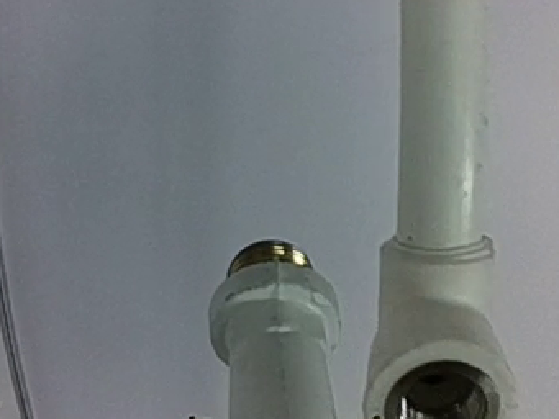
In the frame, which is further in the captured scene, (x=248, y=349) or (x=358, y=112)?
(x=358, y=112)

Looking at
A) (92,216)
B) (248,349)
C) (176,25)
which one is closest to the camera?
(248,349)

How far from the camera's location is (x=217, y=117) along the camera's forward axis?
21.20 inches

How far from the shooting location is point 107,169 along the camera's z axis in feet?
1.84

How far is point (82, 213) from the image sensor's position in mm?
575

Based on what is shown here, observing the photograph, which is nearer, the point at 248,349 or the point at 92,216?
the point at 248,349

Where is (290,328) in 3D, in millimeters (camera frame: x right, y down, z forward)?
(2, 24, 111)

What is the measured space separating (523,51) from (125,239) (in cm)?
44.5

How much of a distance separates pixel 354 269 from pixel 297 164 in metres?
0.12

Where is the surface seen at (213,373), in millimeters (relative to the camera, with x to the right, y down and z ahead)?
(-72, 182, 605)

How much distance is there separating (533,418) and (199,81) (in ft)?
1.73

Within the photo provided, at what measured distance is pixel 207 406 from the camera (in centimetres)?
61.7

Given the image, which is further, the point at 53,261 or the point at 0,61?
the point at 53,261

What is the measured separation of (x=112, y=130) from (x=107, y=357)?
0.851 ft

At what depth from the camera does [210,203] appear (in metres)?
0.56

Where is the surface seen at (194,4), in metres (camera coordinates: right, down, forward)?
(-0.083, -0.197, 0.516)

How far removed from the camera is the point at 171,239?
0.57m

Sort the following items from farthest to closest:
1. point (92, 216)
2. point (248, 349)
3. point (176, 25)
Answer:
point (92, 216)
point (176, 25)
point (248, 349)

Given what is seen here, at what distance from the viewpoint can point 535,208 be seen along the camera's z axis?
0.53 metres

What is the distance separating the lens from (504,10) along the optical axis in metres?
0.49

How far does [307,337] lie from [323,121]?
1.428ft

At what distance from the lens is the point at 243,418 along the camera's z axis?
0.305 ft

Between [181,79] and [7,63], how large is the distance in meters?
0.20
